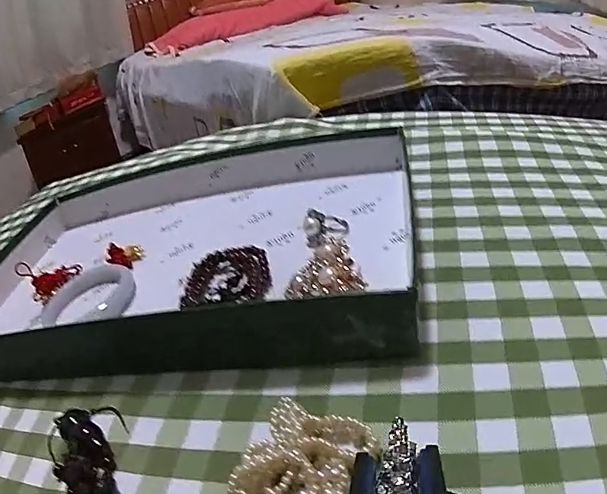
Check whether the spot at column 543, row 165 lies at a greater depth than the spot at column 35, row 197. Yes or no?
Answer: no
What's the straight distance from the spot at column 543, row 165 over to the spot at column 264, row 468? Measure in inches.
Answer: about 12.6 inches
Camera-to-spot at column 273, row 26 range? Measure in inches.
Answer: about 80.6 inches
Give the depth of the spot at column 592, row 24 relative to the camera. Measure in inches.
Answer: about 44.3 inches
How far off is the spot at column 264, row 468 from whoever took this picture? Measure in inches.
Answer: about 5.4 inches
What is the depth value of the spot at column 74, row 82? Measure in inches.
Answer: about 80.2 inches
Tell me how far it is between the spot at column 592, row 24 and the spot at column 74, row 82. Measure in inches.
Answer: about 85.8 inches
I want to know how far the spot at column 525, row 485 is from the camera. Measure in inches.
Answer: about 4.9 inches
